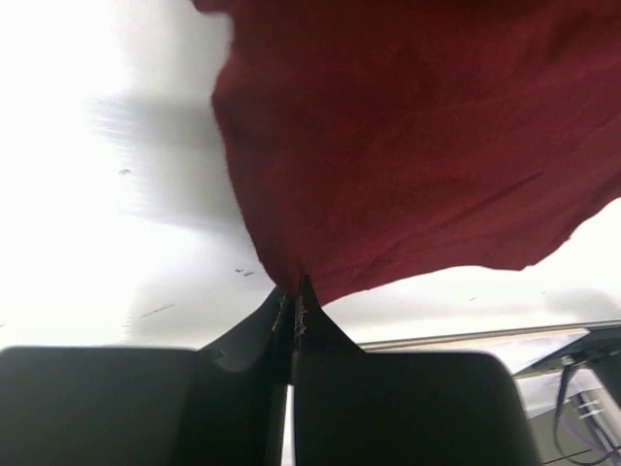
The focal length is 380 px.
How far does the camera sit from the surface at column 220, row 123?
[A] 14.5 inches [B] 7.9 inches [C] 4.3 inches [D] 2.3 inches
[C] 4.3 inches
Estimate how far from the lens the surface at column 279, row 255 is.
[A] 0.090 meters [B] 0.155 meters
[B] 0.155 meters
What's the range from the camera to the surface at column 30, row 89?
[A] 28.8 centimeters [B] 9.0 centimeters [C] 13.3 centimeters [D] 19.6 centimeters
[B] 9.0 centimeters
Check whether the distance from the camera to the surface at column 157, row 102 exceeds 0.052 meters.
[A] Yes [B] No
[A] Yes
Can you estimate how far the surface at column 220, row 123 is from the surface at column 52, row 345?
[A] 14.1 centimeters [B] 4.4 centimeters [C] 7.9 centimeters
[A] 14.1 centimeters
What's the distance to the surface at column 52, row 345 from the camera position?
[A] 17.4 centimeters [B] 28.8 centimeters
[A] 17.4 centimeters
